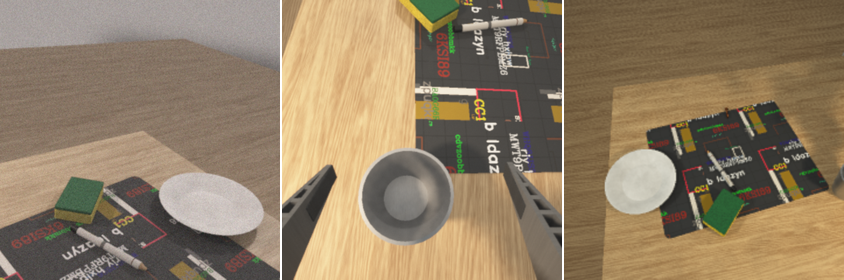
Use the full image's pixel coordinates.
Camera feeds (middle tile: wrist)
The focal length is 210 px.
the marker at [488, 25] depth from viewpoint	14.0 inches
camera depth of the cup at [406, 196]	10.4 inches
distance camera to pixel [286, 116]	11.4 inches
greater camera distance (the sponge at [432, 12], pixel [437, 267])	The sponge at [432, 12]
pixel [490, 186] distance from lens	11.1 inches
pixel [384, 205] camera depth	10.2 inches
